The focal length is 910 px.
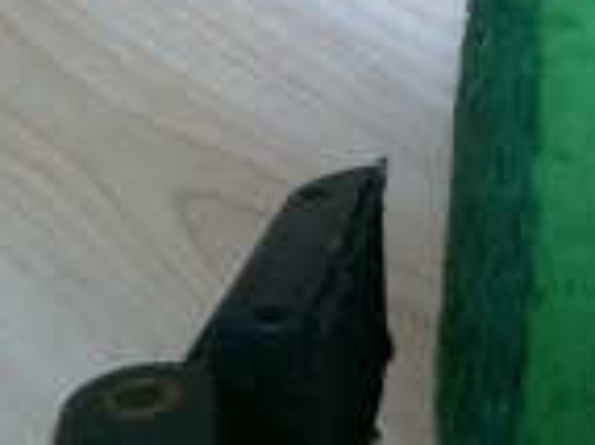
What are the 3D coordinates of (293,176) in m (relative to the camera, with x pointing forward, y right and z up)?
(0.180, 0.000, 0.009)

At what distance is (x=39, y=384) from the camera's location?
0.191 m

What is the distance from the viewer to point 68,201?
0.620 feet

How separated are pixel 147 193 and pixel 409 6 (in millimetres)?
63

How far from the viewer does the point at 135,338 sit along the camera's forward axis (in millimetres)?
187

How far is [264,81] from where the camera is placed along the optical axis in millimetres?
181

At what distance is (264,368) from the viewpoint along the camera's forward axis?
7.7 cm

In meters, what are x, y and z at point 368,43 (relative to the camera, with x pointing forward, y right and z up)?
(0.177, 0.014, 0.035)

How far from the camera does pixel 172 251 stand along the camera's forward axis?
0.606 ft

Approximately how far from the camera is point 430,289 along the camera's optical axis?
173mm

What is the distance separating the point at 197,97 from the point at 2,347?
0.061m

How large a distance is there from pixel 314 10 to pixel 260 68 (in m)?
0.016

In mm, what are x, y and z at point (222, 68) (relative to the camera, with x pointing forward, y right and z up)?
(183, -14, 30)

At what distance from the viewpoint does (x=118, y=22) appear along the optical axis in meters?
0.187

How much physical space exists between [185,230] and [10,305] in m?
0.037

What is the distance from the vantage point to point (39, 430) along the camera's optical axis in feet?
0.626
